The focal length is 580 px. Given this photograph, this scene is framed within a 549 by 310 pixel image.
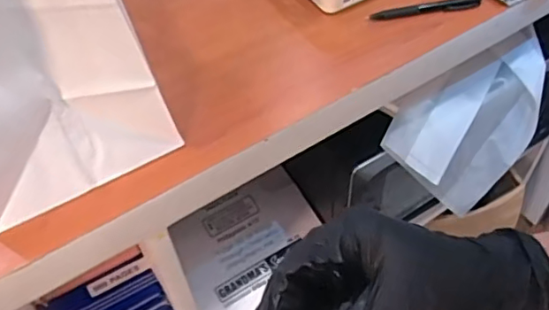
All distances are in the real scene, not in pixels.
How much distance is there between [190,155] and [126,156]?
2.07 inches

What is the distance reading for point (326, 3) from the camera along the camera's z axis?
2.036ft

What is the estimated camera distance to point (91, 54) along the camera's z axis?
1.424 ft

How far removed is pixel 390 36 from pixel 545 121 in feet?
1.65

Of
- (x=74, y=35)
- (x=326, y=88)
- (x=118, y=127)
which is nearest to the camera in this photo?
(x=74, y=35)

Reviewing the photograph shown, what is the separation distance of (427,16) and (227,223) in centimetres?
41.1

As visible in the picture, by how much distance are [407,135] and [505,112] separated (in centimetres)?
16.5

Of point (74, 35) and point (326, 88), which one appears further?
point (326, 88)

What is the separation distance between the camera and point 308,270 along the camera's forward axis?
25.6 cm

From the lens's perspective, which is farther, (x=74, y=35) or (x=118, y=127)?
(x=118, y=127)

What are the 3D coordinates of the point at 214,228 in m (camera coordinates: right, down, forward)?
(-0.081, 0.103, 0.843)

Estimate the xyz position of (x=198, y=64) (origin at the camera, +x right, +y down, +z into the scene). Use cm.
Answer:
(-7.3, -9.1, 58.7)

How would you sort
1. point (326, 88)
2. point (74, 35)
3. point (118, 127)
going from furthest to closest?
point (326, 88) > point (118, 127) > point (74, 35)

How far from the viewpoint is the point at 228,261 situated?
82.5cm

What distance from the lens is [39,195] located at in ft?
1.60

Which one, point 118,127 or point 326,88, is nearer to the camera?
point 118,127

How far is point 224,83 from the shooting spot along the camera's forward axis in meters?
0.57

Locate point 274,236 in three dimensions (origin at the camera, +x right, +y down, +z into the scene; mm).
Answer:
(3, 116, 838)

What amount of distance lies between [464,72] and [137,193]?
484 millimetres

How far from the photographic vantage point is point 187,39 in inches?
23.79

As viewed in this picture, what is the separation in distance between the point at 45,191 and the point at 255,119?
18.4 cm

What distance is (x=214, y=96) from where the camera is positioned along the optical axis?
56.3cm

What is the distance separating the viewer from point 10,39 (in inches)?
16.35
